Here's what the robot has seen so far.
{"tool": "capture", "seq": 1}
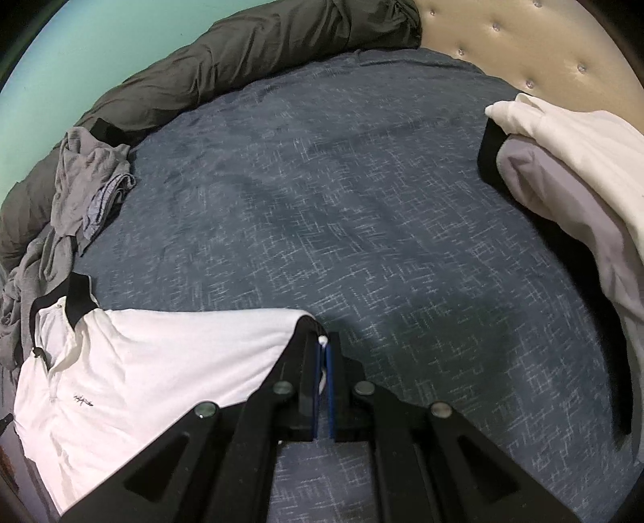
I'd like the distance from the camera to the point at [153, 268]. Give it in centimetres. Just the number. 23.3
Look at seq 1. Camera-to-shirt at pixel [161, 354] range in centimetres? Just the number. 15.4
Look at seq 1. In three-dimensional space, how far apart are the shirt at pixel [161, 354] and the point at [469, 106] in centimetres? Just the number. 47.9
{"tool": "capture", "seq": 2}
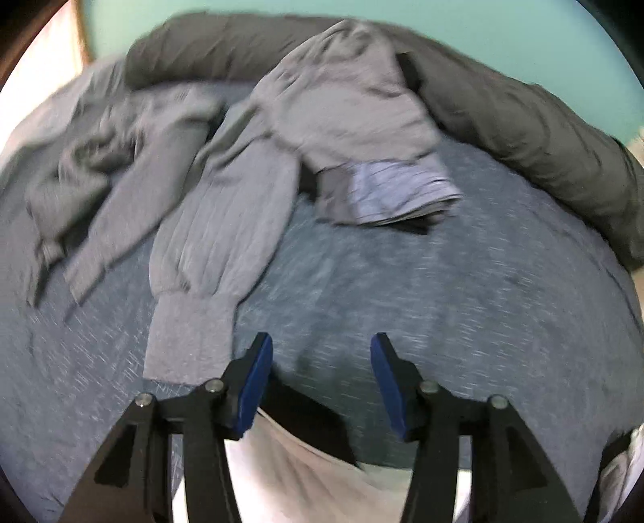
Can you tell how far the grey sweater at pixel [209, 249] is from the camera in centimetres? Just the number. 22.6
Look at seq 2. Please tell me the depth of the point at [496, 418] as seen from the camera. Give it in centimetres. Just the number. 5.5
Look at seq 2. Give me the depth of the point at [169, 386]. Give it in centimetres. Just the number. 16.4
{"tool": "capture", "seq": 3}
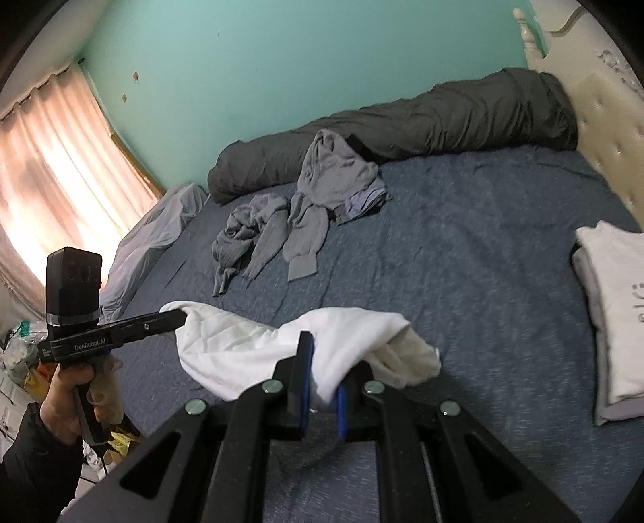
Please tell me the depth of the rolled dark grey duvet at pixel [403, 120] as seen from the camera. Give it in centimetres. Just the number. 76.9
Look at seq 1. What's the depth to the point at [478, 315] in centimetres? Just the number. 14.7
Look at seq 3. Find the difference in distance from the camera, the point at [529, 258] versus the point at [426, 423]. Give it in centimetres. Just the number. 31.6
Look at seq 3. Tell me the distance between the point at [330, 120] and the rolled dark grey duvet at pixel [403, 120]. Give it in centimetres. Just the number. 35.2
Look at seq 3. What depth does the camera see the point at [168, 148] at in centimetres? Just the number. 143.3
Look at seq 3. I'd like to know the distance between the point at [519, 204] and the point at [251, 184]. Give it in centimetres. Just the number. 110.7
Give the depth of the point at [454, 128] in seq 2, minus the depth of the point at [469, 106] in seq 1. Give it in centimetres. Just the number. 13.9
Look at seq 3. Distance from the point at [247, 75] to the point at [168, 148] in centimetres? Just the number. 91.4
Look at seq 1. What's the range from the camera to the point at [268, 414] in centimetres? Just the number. 6.2
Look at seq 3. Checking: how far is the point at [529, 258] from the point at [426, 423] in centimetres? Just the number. 51.5
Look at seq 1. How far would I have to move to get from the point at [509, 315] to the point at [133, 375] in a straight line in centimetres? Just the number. 30.0
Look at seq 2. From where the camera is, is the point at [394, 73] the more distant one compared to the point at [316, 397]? yes
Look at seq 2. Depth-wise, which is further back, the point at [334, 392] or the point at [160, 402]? point at [334, 392]
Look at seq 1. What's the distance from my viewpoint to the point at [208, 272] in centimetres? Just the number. 21.4
